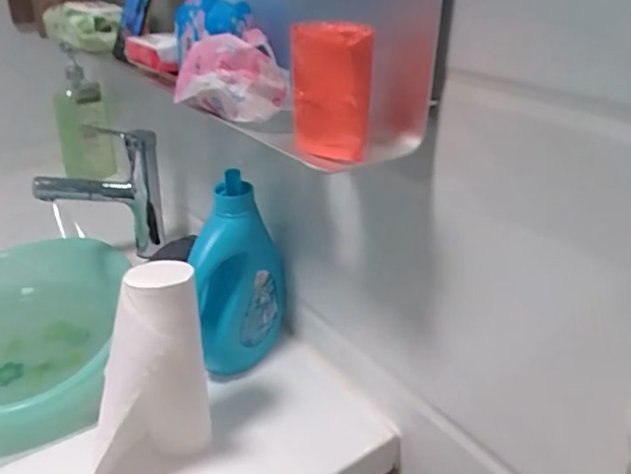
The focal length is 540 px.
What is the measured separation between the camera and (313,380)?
0.63 metres

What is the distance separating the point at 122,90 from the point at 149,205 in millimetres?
254

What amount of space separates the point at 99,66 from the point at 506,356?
2.739ft

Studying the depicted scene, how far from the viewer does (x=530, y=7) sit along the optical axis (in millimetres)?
245

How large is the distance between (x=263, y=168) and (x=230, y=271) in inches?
7.89

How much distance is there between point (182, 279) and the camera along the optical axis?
469 mm

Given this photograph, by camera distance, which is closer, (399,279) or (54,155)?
(399,279)

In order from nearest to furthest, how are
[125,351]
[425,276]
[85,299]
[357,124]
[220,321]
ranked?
[357,124] < [125,351] < [425,276] < [220,321] < [85,299]

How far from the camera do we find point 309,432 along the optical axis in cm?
56.3

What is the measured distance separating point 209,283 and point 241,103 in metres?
0.23

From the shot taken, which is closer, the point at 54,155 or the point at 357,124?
the point at 357,124

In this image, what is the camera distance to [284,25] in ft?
1.26

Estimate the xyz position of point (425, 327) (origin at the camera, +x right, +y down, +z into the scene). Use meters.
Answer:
(0.111, 0.091, 0.547)

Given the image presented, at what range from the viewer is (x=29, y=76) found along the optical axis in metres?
1.02

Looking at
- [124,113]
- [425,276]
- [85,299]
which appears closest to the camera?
[425,276]

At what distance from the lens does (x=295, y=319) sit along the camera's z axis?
2.237 feet

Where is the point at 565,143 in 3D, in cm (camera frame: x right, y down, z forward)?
(16.9, -6.3, 36.5)

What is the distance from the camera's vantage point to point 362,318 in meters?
0.59

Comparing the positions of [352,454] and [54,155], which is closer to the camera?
[352,454]

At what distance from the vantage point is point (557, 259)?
1.540ft

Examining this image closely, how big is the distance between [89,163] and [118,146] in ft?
0.22

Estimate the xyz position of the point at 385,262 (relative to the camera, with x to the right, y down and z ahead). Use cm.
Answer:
(6.9, 2.5, 53.2)

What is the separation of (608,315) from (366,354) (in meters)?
0.24
